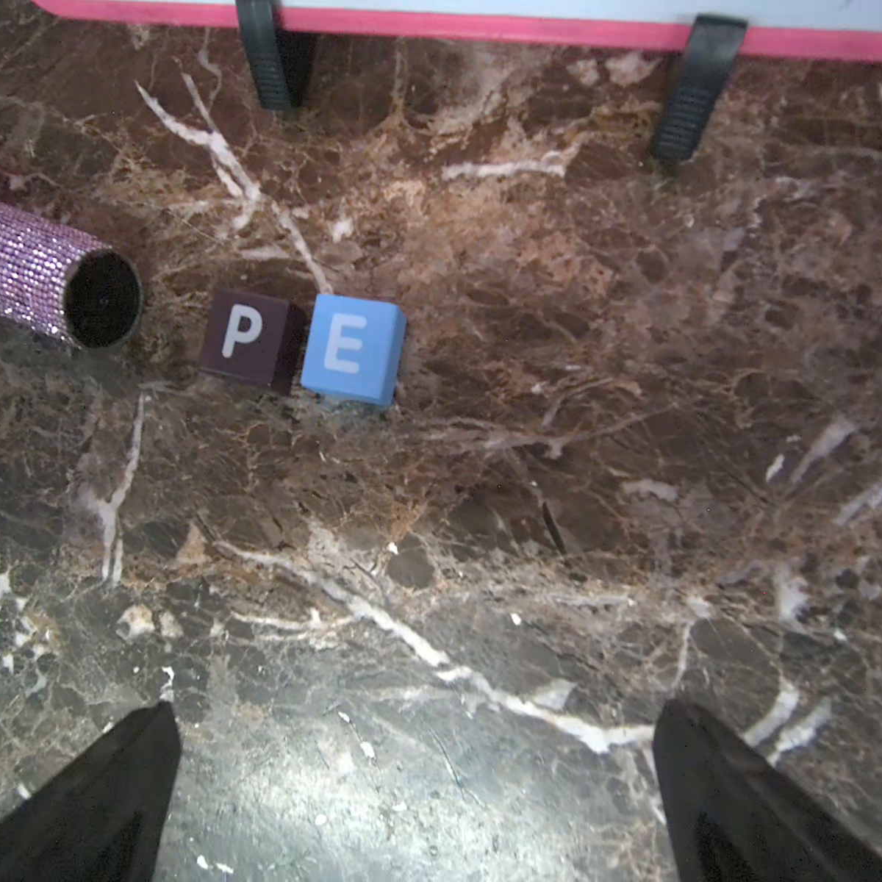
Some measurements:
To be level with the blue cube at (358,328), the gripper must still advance 103 millimeters.
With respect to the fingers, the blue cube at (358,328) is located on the left.
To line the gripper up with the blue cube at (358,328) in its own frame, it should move 18 millimeters left and 48 millimeters up.
